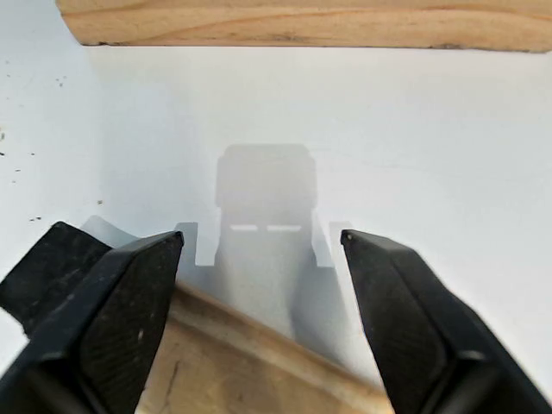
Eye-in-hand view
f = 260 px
In camera coordinates, pixel 202,293 has a depth of 10.3 cm.
In camera coordinates, pixel 158,325 has a depth of 8.0 cm.
In camera coordinates, pixel 241,187 has a depth of 12.8 cm.
In camera coordinates, pixel 257,223 has a depth of 12.2 cm.
In camera coordinates, pixel 501,13 has a depth of 13.2 cm.
In camera coordinates, pixel 189,379 has a depth of 9.3 cm.
Pixel 227,111 appears at a camera distance of 14.1 cm.
